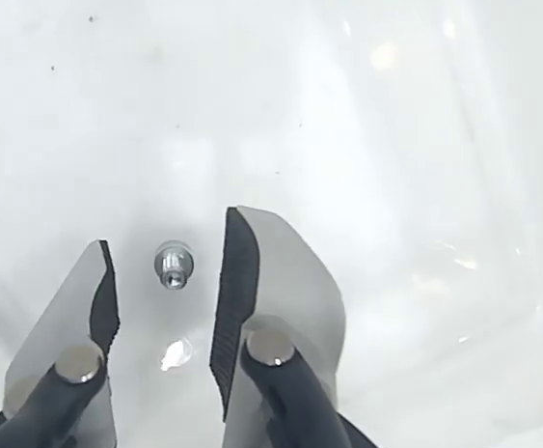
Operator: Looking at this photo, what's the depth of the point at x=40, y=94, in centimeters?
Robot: 12.6
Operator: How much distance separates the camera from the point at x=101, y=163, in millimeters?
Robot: 136
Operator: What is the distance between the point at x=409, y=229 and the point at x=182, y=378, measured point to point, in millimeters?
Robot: 93
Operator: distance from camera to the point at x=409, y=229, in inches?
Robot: 6.5
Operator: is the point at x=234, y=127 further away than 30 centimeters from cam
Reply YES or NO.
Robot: NO
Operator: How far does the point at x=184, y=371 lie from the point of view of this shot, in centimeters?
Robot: 15.9
